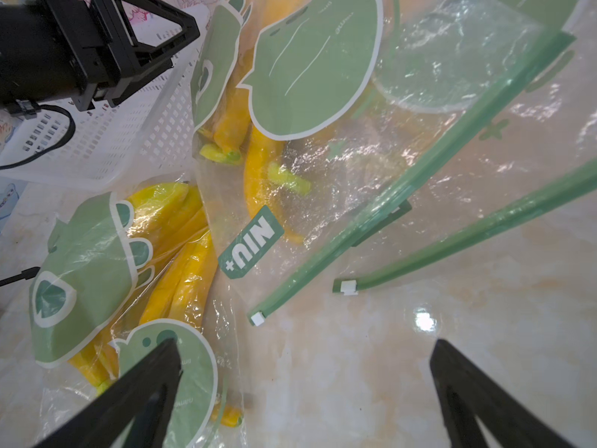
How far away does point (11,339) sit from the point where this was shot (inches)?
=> around 16.1 in
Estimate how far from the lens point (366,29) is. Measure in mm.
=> around 144 mm
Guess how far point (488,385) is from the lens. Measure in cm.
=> around 7.0 cm
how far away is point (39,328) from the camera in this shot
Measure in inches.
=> around 8.6 in
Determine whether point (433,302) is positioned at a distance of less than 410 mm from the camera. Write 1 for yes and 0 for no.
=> 1
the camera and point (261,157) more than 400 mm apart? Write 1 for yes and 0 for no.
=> 0
